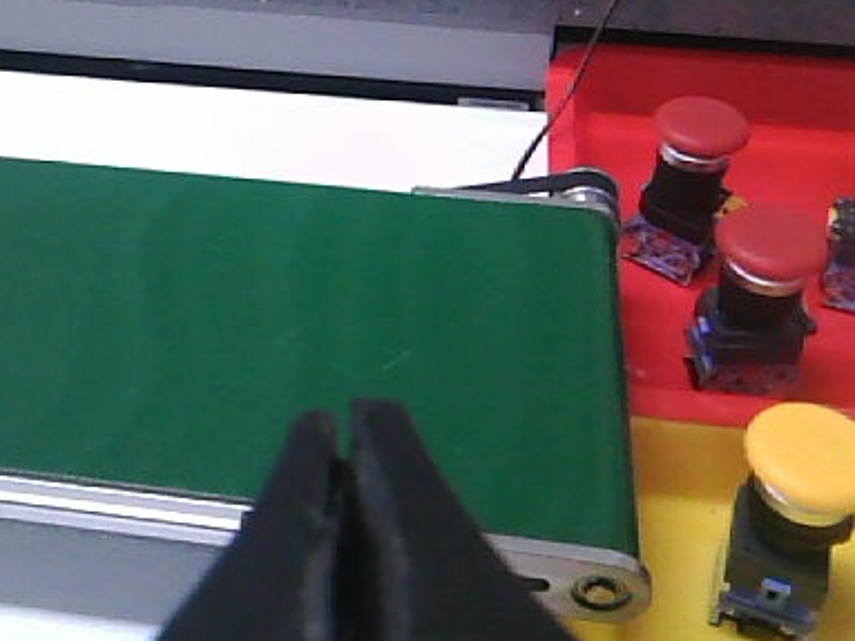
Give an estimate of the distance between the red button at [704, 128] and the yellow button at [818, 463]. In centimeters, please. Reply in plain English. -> About 16.8 centimeters, straight-line.
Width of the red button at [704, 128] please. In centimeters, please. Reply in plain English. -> Looks like 3.6 centimeters.
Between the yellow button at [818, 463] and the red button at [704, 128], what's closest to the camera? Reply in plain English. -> the yellow button
